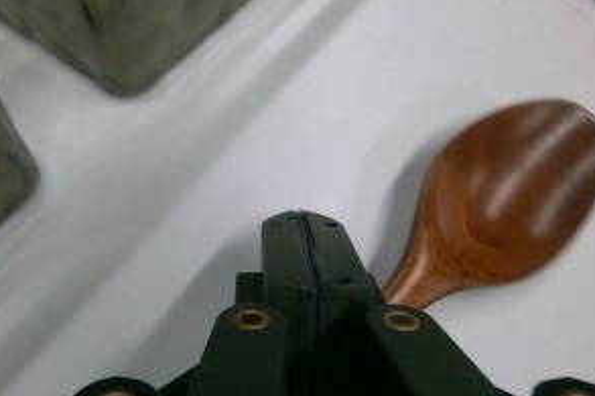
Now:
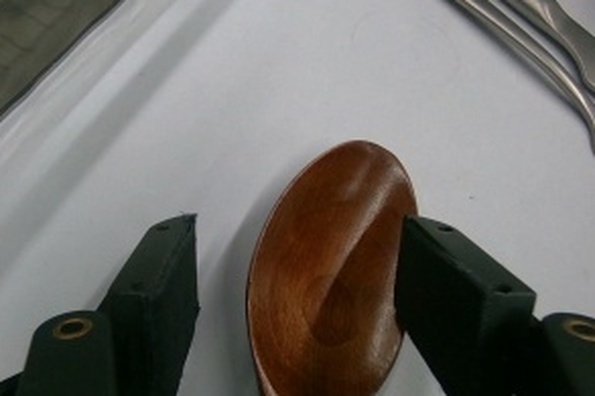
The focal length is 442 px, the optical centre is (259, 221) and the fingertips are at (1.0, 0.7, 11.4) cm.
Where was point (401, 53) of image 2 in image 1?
[544, 29]
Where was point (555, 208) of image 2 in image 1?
out of view
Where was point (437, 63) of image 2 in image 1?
[577, 41]
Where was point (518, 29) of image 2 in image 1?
out of view
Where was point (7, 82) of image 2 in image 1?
[214, 9]
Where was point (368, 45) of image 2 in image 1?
[514, 19]
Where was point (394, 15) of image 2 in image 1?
out of view
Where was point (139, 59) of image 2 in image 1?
[317, 7]
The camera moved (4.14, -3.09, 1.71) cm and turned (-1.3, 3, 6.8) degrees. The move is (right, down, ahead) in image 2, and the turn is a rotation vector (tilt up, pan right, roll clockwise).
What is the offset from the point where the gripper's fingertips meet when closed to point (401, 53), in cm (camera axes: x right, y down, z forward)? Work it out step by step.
Match in image 1: (544, 29)
Lens distortion: small
Corrected for the turn = (544, 29) rotated by (1.3, -3, -6.8) degrees = (491, -8)
Parallax in x = 491 − 401 = 90 px
Pixels from centre = 491 − 259 = 232 px
Depth = (focal length × move right − pixels from centre × move ahead) ÷ parallax = (442 × 4.14 − 232 × 1.71) ÷ 90 = (1829.88 − 396.72) ÷ 90 = 1433.16 ÷ 90 = 15.9 cm
Right of the camera = (x − centre x) × depth ÷ focal length = (401 − 259) × 15.9 ÷ 442 = 5.1 cm
Down from the camera = (y − centre y) × depth ÷ focal length = (53 − 221) × 15.9 ÷ 442 = -6.0 cm
Offset = (right, down, depth) − fingertips = (5.1, -6.0, 15.9) − (1.0, 0.7, 11.4) = (4.1, -6.7, 4.5) cm
Between the fingers? no
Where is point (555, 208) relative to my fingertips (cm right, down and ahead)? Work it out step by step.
Match in image 1: out of view, so can't triangulate
Depth by eye ≈ 13.5 cm
Right of the camera = (x − centre x) × depth ÷ focal length = (555 − 259) × 13.5 ÷ 442 = 9.0 cm
Down from the camera = (y − centre y) × depth ÷ focal length = (208 − 221) × 13.5 ÷ 442 = -0.4 cm
Offset = (right, down, depth) − fingertips = (9.0, -0.4, 13.5) − (1.0, 0.7, 11.4) = (8.0, -1.1, 2.1) cm
Between the fingers? no
